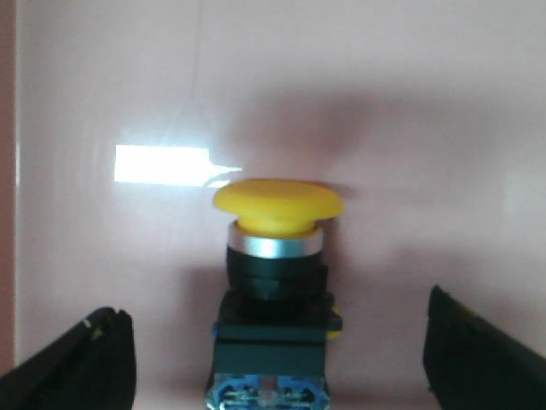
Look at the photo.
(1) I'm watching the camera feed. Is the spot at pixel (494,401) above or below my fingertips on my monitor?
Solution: below
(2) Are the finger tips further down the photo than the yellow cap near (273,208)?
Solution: yes
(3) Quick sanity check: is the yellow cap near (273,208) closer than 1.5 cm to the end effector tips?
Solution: no
